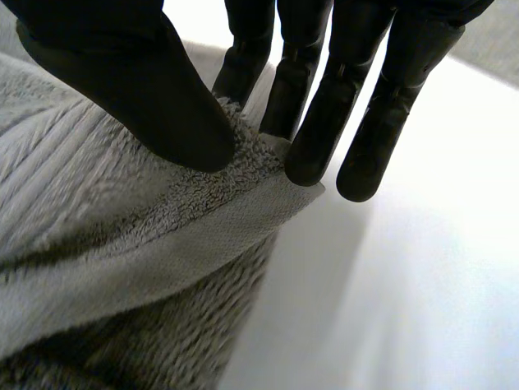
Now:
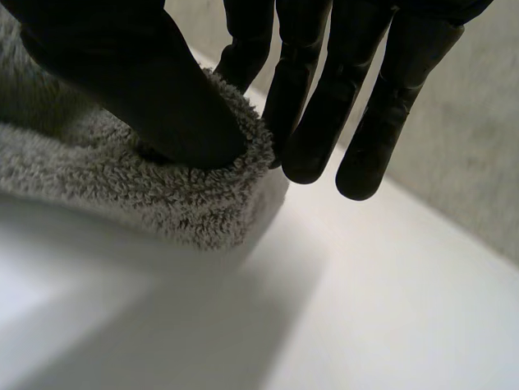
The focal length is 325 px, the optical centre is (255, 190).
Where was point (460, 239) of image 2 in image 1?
[488, 89]
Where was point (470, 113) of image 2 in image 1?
out of view
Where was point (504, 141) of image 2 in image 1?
out of view
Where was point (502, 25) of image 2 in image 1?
out of view
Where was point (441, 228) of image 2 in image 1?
[464, 79]
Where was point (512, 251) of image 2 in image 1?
out of view
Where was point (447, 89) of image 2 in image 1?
out of view
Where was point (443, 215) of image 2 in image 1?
[473, 64]
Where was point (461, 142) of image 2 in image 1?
out of view
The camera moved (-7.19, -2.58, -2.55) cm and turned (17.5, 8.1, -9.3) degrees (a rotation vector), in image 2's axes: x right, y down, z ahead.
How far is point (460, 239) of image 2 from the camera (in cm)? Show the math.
Same point in image 1: (488, 89)
Lens distortion: small
With the camera's turn undone = (488, 89) rotated by (-17.5, -8.1, 9.3) degrees = (423, 226)
Parallax in x = 423 - 460 = -37 px
Pixels from centre = 423 - 255 = 168 px
Depth = (focal length × move right - pixels from centre × move ahead) / parallax = (325 × (-7.19) - 168 × (-2.55)) / (-37) = (-2336.75 - (-428.4)) / (-37) = -1908.35 / (-37) = 51.6 cm
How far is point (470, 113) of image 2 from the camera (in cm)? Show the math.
Same point in image 1: out of view, so can't triangulate
Estimated depth ≈ 54.2 cm
